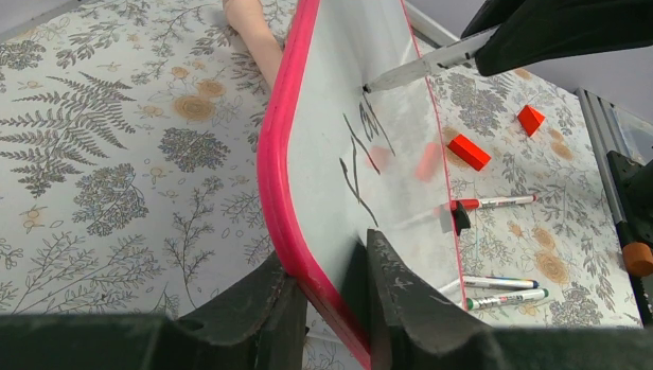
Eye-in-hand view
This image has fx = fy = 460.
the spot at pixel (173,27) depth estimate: 54.7 centimetres
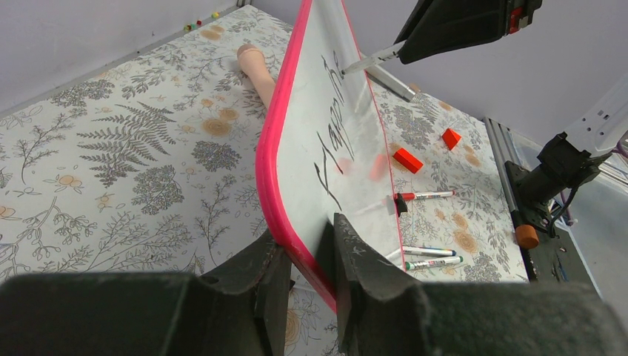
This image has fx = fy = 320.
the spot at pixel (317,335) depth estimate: 30.9 centimetres
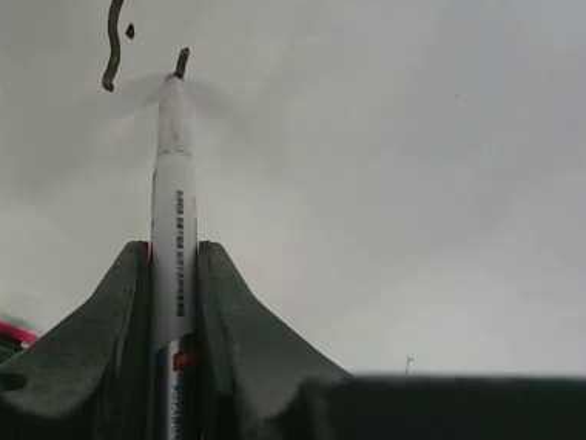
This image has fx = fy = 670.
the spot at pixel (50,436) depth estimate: 4.2 centimetres
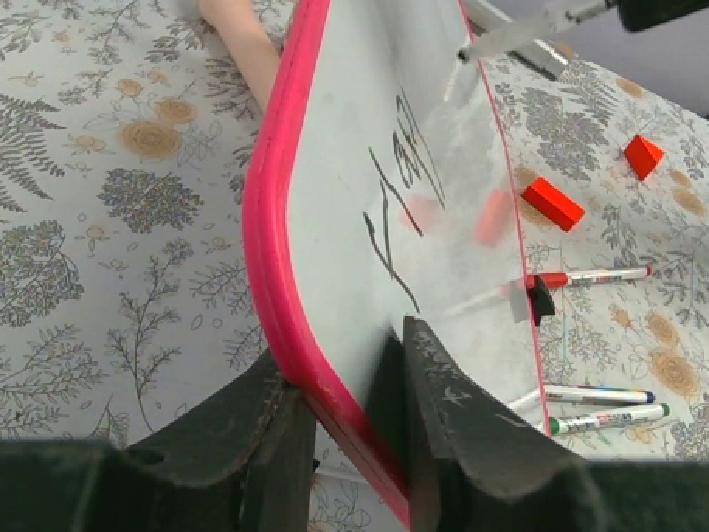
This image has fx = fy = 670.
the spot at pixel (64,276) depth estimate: 36.3 centimetres
